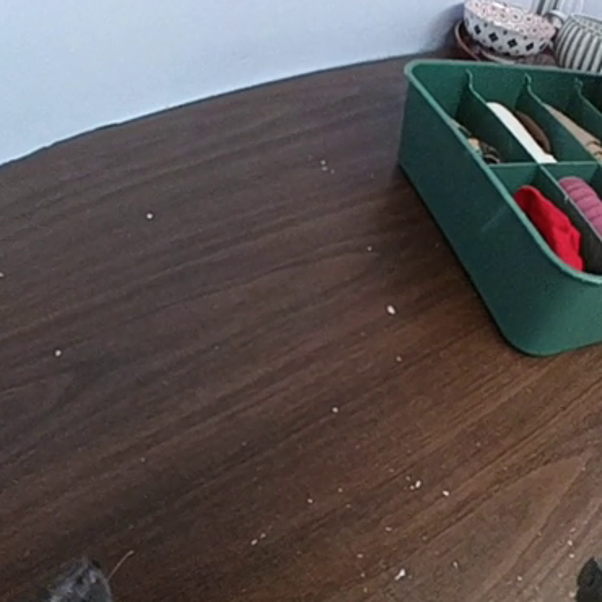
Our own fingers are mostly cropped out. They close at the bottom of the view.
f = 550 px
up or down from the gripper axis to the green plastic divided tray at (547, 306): down
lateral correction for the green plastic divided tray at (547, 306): right
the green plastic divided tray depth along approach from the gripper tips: 0.197 m
